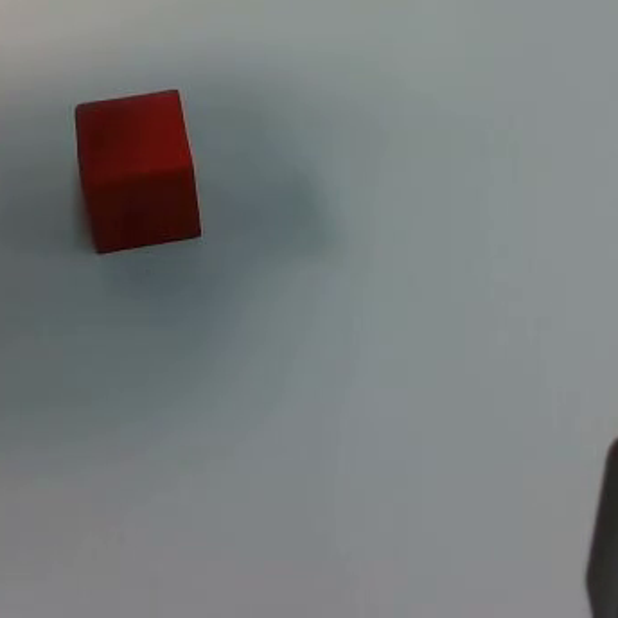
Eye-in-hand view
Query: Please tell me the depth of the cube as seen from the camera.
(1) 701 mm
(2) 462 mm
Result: (2) 462 mm
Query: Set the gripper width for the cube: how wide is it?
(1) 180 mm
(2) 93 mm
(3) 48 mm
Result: (3) 48 mm
